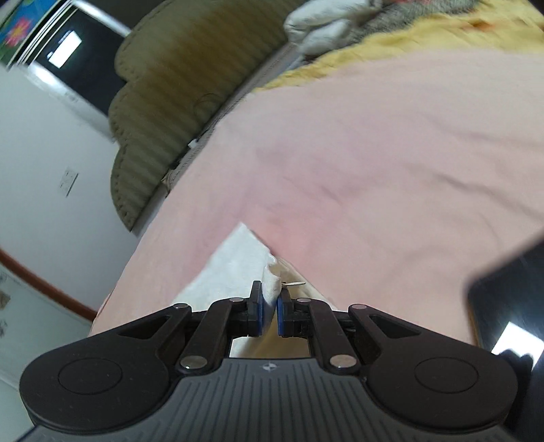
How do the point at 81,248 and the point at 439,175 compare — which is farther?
the point at 81,248

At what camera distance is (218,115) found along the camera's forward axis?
1169 millimetres

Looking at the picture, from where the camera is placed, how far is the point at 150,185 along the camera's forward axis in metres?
1.26

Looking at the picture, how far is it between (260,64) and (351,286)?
1.43 meters

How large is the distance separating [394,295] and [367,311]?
6.6cm

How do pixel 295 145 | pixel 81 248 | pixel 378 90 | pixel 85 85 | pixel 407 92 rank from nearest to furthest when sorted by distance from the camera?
pixel 407 92 < pixel 378 90 < pixel 295 145 < pixel 85 85 < pixel 81 248

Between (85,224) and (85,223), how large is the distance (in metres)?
0.01

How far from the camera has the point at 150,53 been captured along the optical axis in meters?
0.98

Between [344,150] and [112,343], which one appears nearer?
[112,343]

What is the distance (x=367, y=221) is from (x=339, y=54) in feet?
1.14

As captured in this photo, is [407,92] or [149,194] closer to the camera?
[407,92]

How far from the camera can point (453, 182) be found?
0.14m

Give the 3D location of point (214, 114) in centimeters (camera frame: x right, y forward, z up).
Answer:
(-31.3, 124.7, 61.3)

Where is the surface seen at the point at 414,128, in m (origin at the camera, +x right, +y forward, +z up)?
(0.119, 0.177, 0.083)

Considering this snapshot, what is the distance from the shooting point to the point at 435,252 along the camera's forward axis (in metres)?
0.13

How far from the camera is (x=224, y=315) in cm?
8.4

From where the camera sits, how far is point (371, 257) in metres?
0.16

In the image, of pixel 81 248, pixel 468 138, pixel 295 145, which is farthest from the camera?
pixel 81 248

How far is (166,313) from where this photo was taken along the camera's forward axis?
81mm

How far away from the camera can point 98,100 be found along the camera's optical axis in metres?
1.04

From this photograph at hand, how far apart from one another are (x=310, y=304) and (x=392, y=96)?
8.77 inches

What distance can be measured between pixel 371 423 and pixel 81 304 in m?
1.95

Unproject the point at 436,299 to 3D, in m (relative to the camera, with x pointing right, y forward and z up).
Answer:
(0.091, 0.116, -0.040)
